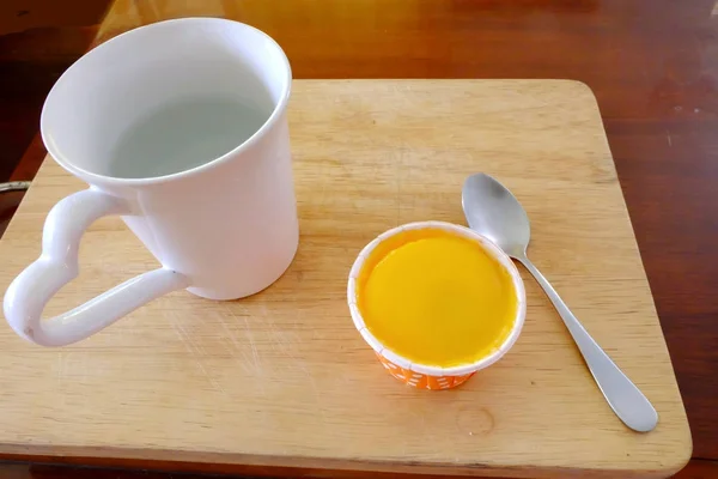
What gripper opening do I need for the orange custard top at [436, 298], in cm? 6.1
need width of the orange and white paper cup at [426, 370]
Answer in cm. 6.5
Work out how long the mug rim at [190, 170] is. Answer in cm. 8.9
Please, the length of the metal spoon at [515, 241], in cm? 13.4
